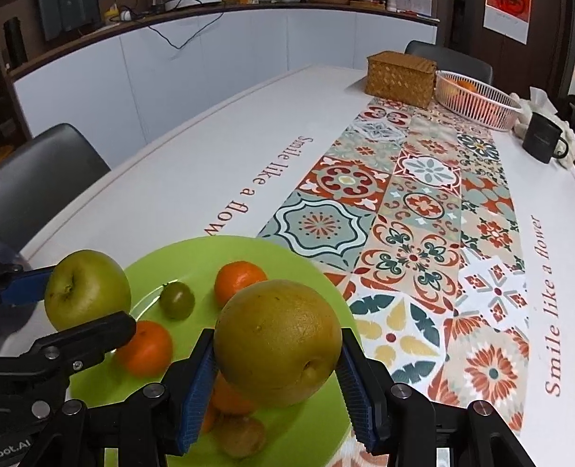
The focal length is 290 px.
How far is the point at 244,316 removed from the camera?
3.77 inches

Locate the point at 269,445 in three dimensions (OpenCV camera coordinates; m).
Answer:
(-0.010, 0.127, 0.141)

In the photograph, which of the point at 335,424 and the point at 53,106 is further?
the point at 53,106

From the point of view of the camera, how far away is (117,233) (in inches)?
11.62

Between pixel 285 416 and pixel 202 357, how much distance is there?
0.100 meters

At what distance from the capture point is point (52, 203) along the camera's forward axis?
348 millimetres

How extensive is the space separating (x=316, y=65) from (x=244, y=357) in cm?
101.3

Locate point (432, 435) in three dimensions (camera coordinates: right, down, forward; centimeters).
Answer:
(3.7, 4.8, 5.2)

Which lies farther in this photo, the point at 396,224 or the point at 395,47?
the point at 395,47

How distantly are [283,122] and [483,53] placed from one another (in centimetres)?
191.2

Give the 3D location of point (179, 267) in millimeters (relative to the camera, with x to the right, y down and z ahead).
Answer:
(-93, 29, 237)

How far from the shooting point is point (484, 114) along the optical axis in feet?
1.749

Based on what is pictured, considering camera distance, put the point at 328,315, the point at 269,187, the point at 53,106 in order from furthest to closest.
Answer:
the point at 53,106
the point at 269,187
the point at 328,315

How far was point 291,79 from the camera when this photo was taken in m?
0.720

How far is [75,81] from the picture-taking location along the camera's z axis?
617 millimetres

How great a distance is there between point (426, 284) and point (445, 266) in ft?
0.119

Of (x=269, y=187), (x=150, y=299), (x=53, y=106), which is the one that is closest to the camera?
(x=150, y=299)

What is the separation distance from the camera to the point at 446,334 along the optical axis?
0.666 ft

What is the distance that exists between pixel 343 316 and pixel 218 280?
0.302ft

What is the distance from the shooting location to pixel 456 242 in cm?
27.7

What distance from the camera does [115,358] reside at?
0.181 m

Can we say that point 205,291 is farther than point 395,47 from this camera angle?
No

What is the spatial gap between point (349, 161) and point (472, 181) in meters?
0.192
